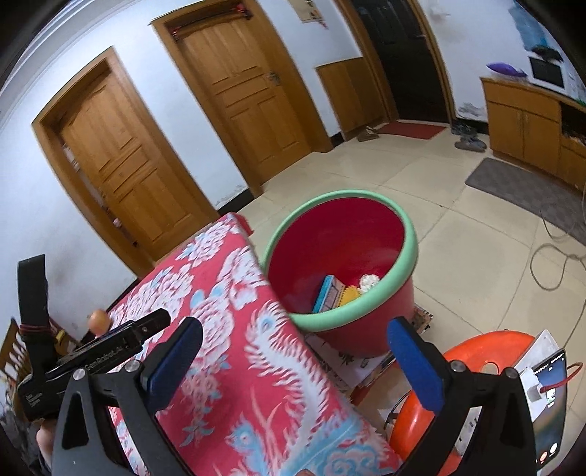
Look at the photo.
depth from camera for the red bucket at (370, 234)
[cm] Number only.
40.1
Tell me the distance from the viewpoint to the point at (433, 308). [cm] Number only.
66.1
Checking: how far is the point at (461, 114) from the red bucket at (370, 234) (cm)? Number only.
215.2
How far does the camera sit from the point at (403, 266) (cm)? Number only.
22.4
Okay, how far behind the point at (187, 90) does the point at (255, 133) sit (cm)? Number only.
65.3
